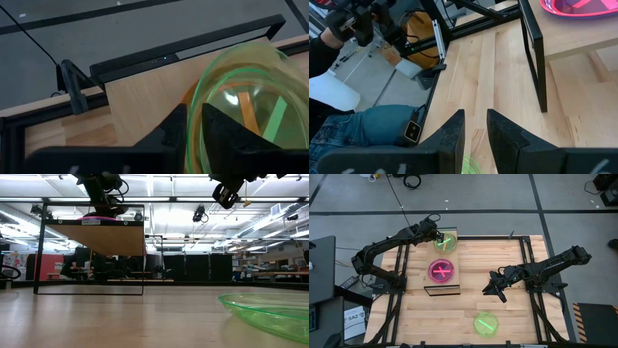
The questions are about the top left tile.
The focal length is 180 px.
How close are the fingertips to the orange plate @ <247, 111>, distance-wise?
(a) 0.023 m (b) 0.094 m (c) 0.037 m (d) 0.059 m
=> (b)
